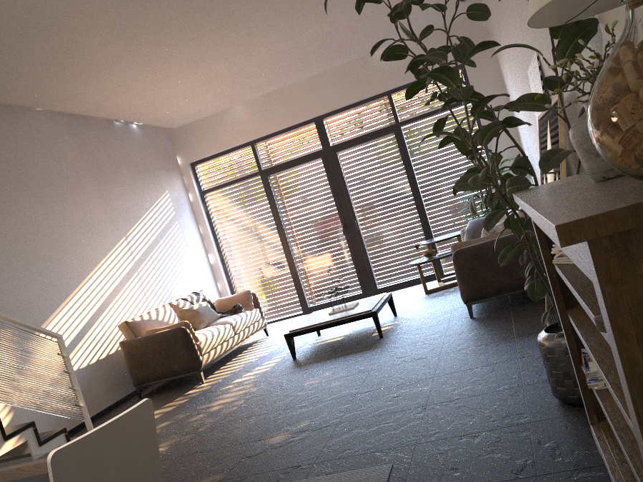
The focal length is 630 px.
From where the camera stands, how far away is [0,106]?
22.3ft

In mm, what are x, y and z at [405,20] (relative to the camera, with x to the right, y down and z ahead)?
(1042, -2740, 8037)

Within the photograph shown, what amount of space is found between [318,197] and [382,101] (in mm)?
1757

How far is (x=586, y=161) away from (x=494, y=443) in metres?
1.79

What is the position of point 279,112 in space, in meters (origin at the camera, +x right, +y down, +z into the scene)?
(-0.65, -1.98, 9.87)

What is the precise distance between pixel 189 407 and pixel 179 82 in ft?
12.7

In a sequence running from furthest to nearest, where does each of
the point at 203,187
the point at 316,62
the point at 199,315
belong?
the point at 203,187 > the point at 316,62 > the point at 199,315

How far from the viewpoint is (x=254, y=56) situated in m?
7.52

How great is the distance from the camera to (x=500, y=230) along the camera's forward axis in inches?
248

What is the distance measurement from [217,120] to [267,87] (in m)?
1.31

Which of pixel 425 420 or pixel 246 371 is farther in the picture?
pixel 246 371

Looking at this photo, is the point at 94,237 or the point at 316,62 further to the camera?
the point at 316,62

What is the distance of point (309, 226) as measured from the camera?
10112 millimetres

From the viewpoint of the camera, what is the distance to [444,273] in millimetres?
9584

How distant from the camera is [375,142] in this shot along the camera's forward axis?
31.9ft

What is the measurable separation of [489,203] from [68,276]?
5385mm

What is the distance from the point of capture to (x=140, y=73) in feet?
22.5

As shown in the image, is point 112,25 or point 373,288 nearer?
point 112,25

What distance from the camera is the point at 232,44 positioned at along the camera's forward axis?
687 centimetres

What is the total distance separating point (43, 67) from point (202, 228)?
15.8 ft

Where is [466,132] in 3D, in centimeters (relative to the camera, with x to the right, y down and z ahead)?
(93, -69, 412)

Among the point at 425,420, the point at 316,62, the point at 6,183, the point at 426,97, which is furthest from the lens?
the point at 426,97

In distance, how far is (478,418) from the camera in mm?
3502
